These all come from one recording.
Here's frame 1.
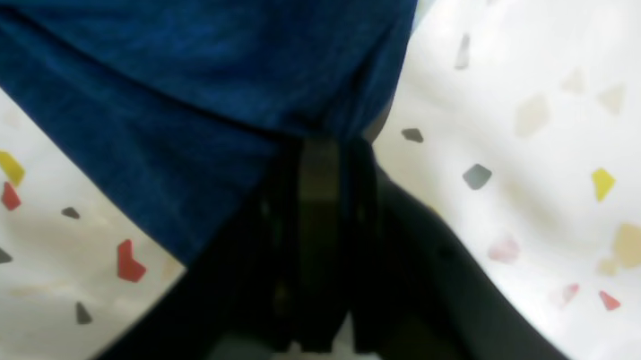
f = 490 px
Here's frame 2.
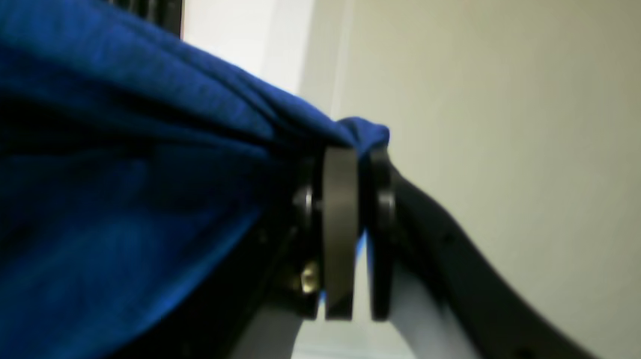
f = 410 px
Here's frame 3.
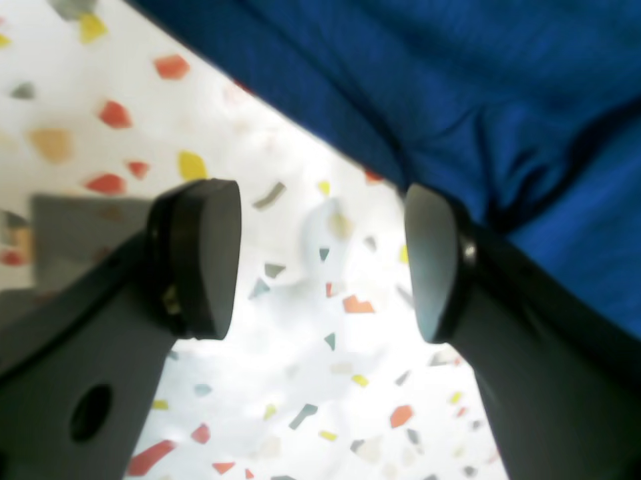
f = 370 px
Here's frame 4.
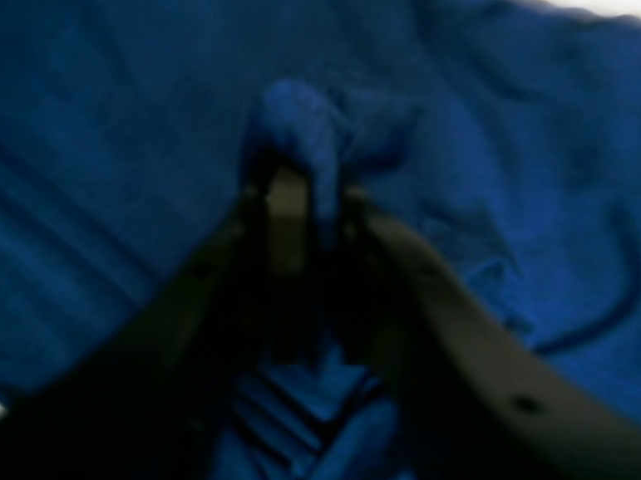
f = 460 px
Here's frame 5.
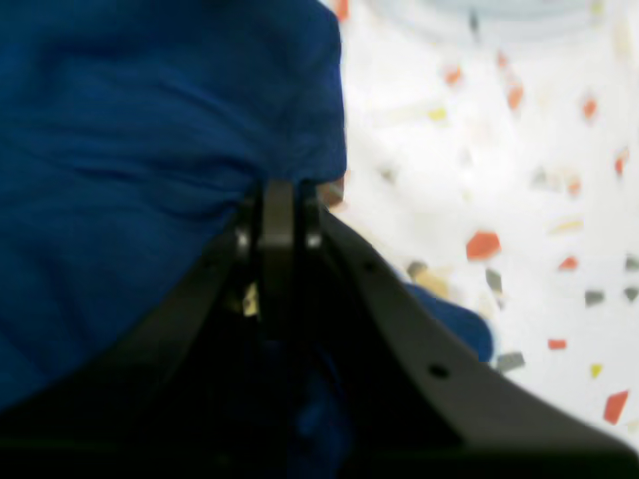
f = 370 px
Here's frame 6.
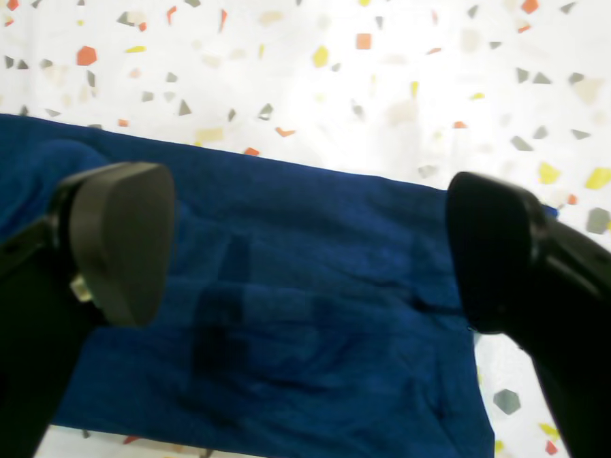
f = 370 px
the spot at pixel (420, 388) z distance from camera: 21 centimeters.
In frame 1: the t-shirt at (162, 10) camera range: 12 centimeters.
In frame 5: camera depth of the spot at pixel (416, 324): 7 centimeters.
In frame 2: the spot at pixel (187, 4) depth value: 54 centimeters.
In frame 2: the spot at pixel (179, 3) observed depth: 53 centimeters.
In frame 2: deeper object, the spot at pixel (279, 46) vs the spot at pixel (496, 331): The spot at pixel (279, 46).
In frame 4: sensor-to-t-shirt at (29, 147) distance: 20 centimeters.
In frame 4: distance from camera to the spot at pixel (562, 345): 17 centimeters.
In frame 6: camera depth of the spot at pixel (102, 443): 24 centimeters.
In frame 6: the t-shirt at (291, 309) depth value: 22 centimeters.
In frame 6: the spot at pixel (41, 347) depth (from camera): 6 centimeters.
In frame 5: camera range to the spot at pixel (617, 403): 15 centimeters.
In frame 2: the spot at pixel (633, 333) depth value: 21 centimeters.
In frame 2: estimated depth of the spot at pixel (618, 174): 24 centimeters.
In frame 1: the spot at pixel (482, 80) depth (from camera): 12 centimeters.
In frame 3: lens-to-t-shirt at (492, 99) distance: 16 centimeters.
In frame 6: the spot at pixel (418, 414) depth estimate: 21 centimeters.
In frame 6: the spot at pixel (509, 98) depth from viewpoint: 20 centimeters.
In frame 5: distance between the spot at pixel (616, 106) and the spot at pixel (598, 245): 5 centimeters.
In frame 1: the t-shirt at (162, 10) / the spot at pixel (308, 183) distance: 6 centimeters.
